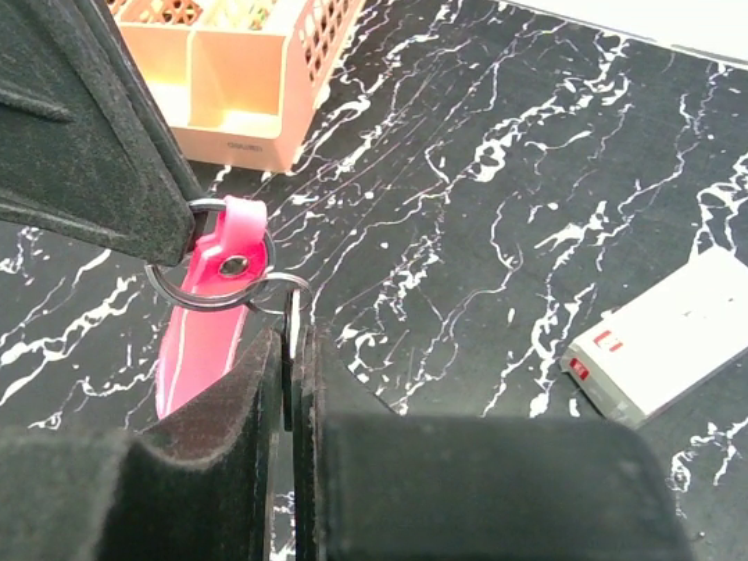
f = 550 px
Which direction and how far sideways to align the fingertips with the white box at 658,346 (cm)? Right: 19.6 cm.
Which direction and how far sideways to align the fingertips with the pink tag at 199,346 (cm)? Left: 2.4 cm.
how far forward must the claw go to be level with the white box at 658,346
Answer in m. 0.074 m.
